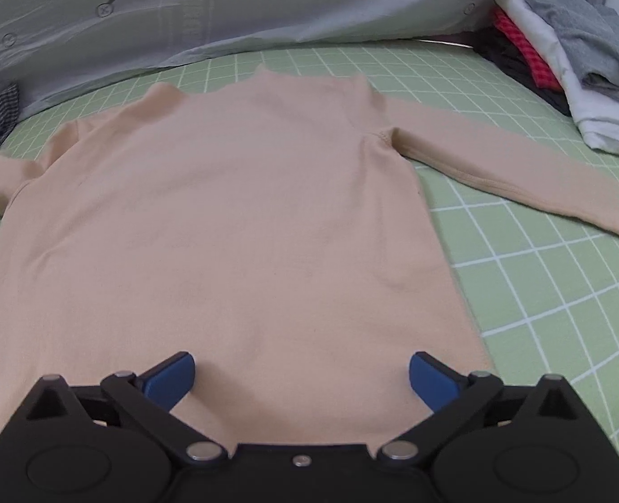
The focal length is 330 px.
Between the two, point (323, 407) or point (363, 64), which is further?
point (363, 64)

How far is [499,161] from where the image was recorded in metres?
0.264

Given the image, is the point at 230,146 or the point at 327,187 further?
the point at 230,146

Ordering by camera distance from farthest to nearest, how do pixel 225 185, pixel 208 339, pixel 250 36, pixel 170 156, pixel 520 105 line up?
pixel 250 36, pixel 520 105, pixel 170 156, pixel 225 185, pixel 208 339

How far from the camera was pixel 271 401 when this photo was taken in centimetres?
14.3

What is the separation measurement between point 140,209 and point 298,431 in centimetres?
18.6

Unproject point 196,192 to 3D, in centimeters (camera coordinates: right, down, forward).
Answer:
(-8.1, -4.4, 23.1)

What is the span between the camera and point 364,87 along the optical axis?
0.314 m

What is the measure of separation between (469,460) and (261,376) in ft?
0.388

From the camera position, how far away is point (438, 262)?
191mm

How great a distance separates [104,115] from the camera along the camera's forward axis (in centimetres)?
32.3

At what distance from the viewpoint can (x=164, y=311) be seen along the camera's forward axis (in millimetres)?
172

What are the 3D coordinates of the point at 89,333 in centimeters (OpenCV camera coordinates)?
(-13.0, 4.6, 16.2)

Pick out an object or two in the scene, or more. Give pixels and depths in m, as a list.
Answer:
- green checked sheet (544, 319): 0.167 m

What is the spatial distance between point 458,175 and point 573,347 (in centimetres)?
15.4

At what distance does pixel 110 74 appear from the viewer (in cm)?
41.4

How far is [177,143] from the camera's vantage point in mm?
276

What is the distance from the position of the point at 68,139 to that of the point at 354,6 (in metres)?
0.430
